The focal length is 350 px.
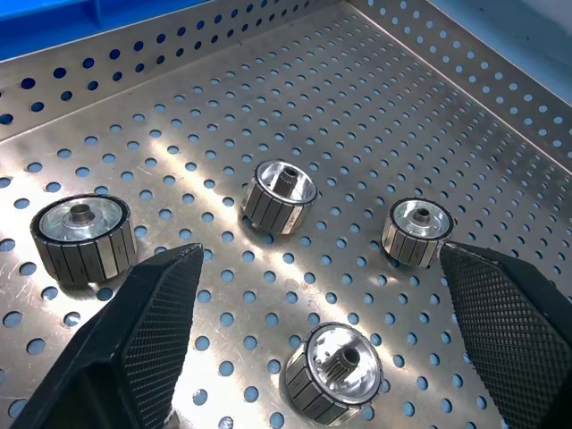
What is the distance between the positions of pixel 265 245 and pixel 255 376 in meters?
0.067

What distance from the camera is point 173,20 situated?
0.217 metres

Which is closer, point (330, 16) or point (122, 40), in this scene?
point (122, 40)

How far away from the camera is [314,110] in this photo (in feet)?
0.882

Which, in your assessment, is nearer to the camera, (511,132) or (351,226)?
(351,226)

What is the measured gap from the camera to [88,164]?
19.0 centimetres

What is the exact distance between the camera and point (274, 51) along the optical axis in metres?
0.291

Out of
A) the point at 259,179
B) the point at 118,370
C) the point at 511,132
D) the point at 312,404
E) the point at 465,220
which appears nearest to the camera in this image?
the point at 118,370

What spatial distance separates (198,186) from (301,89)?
0.415 feet

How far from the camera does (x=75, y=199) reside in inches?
6.15

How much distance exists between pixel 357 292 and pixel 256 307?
2.34 inches

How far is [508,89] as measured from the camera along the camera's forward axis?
32.5cm

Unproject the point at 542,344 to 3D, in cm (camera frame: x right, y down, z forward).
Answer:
(4.7, 2.3, 6.4)

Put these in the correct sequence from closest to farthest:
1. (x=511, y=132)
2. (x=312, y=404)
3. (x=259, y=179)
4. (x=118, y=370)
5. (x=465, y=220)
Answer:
1. (x=118, y=370)
2. (x=312, y=404)
3. (x=259, y=179)
4. (x=465, y=220)
5. (x=511, y=132)

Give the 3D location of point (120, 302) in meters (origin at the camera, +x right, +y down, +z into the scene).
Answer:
(-0.031, 0.017, 0.068)

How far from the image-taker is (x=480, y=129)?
1.065ft

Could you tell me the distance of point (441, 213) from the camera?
20.8 cm

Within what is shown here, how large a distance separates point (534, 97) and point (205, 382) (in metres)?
0.357

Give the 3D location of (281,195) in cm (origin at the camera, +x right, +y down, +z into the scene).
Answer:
(0.1, -1.1, 18.7)

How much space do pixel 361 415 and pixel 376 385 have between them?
31mm

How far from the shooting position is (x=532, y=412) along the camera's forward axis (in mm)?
66

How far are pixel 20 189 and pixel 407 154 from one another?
0.252m
